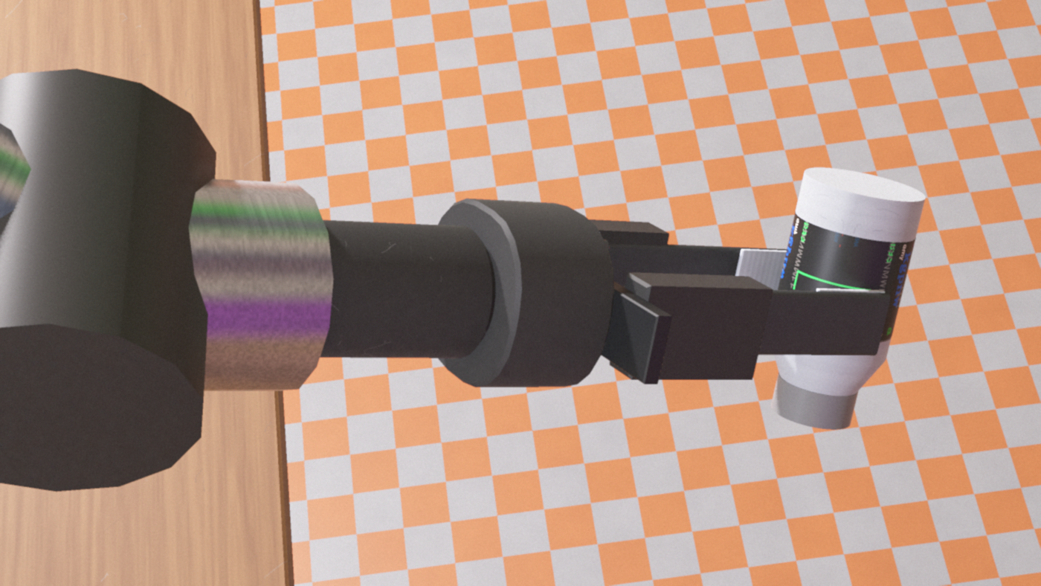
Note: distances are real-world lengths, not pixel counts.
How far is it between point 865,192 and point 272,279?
231mm

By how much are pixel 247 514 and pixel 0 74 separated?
396 millimetres

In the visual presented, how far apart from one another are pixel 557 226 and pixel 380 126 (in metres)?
1.778

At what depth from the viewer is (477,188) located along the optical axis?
2322 mm

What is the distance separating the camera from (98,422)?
54.8 cm

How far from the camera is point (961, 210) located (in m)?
2.265

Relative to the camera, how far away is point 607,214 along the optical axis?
7.509 feet

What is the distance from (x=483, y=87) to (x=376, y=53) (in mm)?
149

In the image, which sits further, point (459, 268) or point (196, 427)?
point (459, 268)

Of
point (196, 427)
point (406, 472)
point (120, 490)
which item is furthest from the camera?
point (406, 472)

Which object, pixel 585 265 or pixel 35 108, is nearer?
pixel 35 108

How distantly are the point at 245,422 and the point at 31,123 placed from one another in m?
0.598

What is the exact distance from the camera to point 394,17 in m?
2.499

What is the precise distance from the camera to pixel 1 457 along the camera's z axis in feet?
1.836

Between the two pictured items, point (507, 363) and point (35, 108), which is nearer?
point (35, 108)

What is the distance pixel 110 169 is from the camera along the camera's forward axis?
54.7 cm

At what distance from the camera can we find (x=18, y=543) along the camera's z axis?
3.599 feet

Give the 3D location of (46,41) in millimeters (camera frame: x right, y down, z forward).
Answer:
(-321, -171, 1331)

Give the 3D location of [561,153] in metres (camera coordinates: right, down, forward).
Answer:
(0.049, -0.167, 2.348)

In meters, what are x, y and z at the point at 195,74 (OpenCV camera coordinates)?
(-0.216, -0.145, 1.305)

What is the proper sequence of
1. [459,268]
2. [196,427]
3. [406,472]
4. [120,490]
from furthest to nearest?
[406,472] → [120,490] → [459,268] → [196,427]

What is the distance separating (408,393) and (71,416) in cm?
161.0

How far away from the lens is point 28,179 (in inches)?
21.25
